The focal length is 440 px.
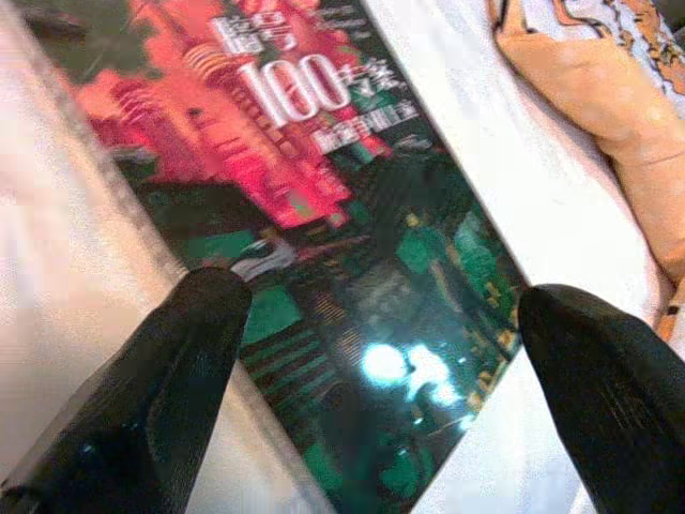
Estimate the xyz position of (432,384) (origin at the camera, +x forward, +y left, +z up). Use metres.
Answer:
(0.165, -0.033, -0.047)

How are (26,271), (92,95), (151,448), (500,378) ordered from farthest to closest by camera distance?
1. (500,378)
2. (92,95)
3. (26,271)
4. (151,448)

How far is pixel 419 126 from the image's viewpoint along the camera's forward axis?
0.220 m

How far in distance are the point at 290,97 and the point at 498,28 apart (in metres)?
0.254

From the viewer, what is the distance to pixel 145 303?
12.0cm

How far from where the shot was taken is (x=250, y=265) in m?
0.138

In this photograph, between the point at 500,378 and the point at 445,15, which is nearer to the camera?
the point at 500,378

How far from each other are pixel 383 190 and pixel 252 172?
6.0 centimetres

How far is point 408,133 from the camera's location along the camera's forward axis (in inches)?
8.32

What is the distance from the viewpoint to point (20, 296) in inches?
4.16

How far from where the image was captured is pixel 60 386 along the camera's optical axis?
105 millimetres

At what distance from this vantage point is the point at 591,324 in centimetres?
7.6

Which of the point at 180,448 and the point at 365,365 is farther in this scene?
the point at 365,365

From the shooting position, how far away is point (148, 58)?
0.464ft

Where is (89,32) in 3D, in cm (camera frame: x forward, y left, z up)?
(13.3, 7.8, 6.9)

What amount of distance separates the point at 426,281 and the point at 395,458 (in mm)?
69

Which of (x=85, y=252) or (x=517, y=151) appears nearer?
(x=85, y=252)

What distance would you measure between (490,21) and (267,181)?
28.9cm

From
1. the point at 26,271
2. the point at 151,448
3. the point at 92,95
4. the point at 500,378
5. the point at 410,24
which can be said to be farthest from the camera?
the point at 410,24

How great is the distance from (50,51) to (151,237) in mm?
61

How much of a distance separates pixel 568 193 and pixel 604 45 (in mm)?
124

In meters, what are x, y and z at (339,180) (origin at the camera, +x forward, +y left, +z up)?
(0.172, 0.002, 0.031)

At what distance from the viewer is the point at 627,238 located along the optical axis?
336 millimetres
